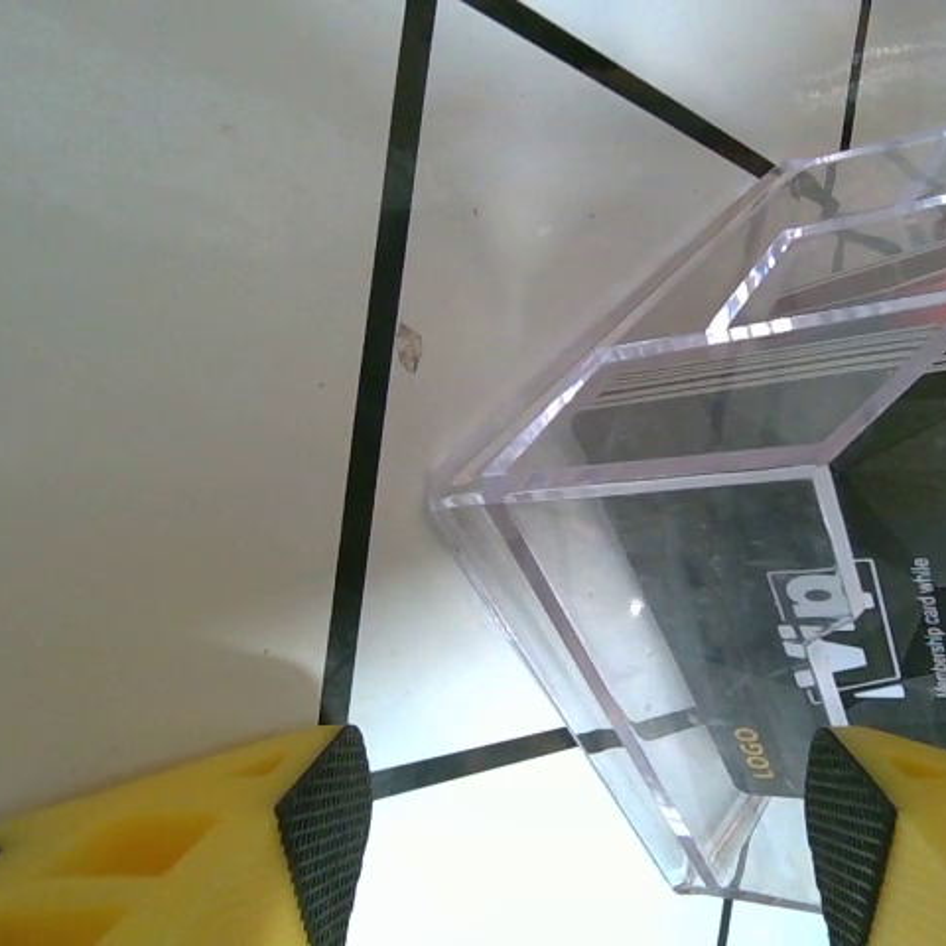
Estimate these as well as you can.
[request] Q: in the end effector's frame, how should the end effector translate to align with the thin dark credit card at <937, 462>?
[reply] 0.045m to the right / 0.029m up.
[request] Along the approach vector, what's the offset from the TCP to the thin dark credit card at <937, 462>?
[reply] 0.023m.
